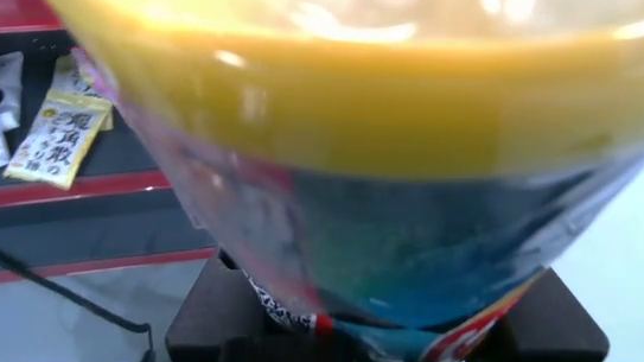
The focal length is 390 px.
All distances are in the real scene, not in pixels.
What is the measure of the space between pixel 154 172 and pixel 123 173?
0.057 m

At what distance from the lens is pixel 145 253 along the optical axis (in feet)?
3.475

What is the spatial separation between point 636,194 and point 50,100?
1788mm

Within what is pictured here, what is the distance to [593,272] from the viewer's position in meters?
1.272

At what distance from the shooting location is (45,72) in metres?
0.807

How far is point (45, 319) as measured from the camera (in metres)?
1.092

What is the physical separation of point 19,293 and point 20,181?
0.586 metres

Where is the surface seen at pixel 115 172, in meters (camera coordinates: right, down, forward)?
(-0.386, -0.016, 0.735)

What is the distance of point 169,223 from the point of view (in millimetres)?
1084

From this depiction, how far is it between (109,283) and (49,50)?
2.125 ft

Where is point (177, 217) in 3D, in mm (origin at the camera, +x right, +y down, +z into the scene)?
(-398, 100, 1085)

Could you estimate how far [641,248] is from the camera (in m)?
1.306

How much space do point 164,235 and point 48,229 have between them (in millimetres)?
316

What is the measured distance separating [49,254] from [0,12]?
2.882ft

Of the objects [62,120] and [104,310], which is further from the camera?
[104,310]

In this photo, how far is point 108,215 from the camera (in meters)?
1.089

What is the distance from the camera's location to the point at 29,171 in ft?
2.314

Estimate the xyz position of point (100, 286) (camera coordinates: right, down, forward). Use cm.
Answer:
(-62.8, 29.8, 112.3)

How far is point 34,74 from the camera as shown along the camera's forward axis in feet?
2.643

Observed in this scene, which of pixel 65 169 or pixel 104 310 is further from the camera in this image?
pixel 104 310
